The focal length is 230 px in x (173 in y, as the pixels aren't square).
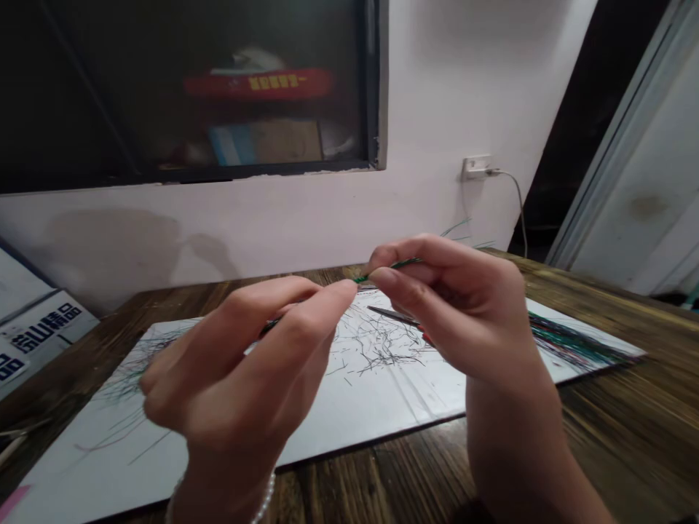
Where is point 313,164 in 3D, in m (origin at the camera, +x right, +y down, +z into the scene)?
(-0.102, -0.361, 0.646)

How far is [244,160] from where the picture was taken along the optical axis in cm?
60.6

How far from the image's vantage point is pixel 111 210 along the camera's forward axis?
572 millimetres

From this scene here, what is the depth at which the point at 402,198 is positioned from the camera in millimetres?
725

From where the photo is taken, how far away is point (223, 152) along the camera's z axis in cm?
59.1

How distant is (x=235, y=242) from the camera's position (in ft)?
2.165

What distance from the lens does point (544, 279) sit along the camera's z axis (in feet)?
2.044

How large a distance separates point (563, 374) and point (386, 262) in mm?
414

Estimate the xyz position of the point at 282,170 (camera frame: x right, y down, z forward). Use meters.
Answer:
(-0.182, -0.327, 0.623)

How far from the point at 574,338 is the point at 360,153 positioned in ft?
2.383

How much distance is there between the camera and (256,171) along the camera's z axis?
24.25 inches

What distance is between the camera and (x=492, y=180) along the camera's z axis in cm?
74.9

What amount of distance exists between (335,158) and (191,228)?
1.554 ft

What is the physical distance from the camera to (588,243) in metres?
1.421

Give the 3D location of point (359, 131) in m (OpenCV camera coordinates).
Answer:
(0.026, -0.479, 0.646)
